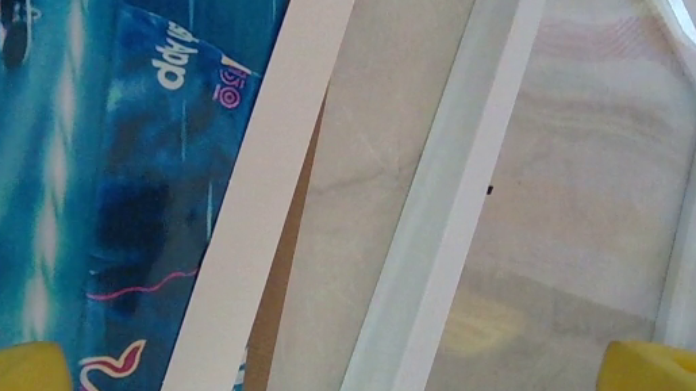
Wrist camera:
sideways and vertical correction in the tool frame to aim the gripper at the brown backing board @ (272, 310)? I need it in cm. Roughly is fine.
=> left 2 centimetres, down 5 centimetres
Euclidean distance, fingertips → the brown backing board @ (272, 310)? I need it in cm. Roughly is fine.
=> 10 centimetres
